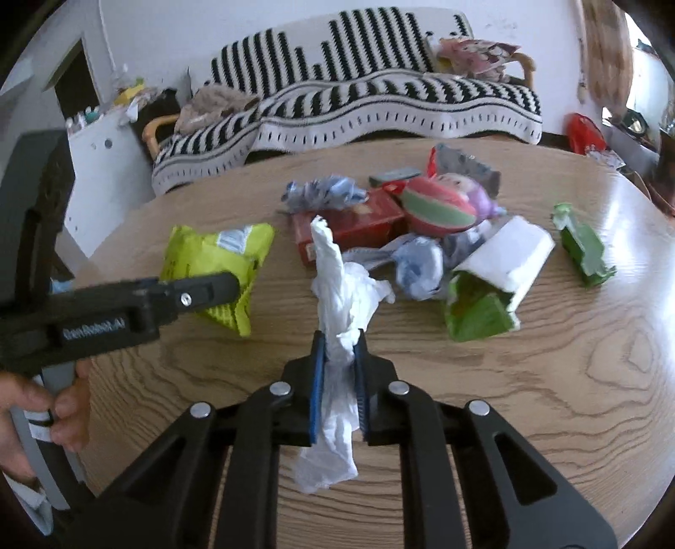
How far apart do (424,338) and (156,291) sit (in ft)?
0.481

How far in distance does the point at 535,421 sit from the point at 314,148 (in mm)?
875

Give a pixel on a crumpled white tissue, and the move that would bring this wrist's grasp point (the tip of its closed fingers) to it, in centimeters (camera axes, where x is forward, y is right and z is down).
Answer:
[337, 270], offset (-1.3, -0.2, -4.0)

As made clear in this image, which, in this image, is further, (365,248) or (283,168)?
(283,168)

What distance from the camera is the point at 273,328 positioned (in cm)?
17.6

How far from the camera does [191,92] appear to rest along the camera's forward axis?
1048 millimetres

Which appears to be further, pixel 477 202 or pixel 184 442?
pixel 477 202

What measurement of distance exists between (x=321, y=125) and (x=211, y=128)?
0.477 meters

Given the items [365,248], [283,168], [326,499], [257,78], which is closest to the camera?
[326,499]

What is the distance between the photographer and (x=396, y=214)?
19.4cm

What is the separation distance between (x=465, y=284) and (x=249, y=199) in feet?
0.969

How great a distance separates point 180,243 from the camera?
0.441ft

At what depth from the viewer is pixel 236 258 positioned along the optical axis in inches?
5.69

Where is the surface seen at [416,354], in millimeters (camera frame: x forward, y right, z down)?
(144, 46, 45)

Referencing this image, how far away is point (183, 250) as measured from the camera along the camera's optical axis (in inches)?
5.20

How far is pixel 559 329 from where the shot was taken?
0.411 ft

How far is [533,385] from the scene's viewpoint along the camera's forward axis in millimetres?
109

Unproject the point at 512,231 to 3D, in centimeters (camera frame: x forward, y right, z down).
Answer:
(14.5, 11.7, -3.1)
